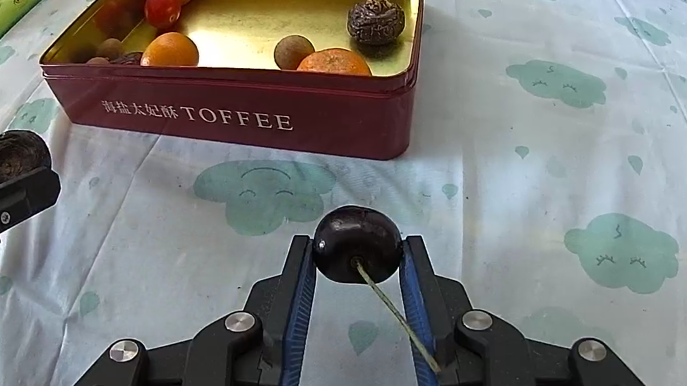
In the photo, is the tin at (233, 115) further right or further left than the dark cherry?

Left

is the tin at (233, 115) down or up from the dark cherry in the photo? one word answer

Up

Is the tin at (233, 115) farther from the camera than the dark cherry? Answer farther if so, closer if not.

Farther

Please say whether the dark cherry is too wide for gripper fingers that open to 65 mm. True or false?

False

